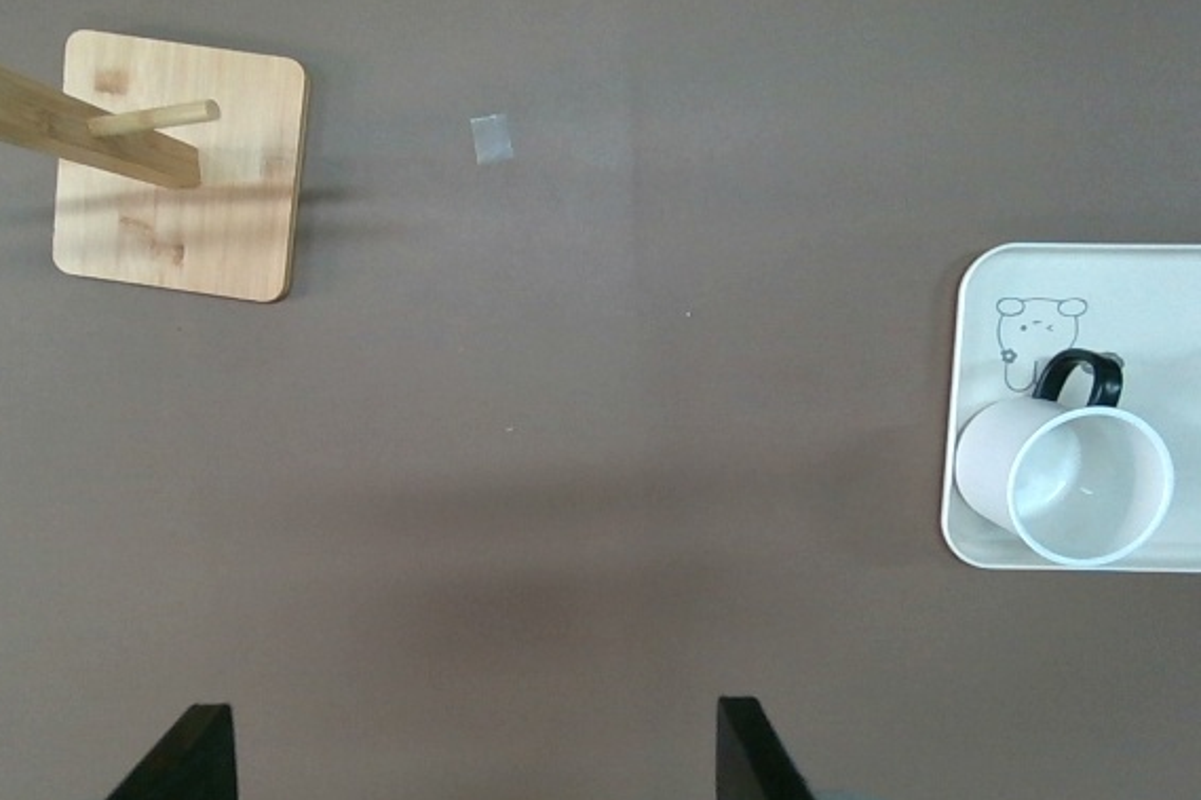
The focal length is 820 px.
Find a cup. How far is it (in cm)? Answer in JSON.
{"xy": [1077, 480], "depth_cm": 55.5}
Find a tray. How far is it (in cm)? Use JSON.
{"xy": [1035, 300], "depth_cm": 54.1}
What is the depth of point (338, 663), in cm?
59.3
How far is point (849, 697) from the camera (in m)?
0.581
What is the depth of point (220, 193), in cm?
54.8
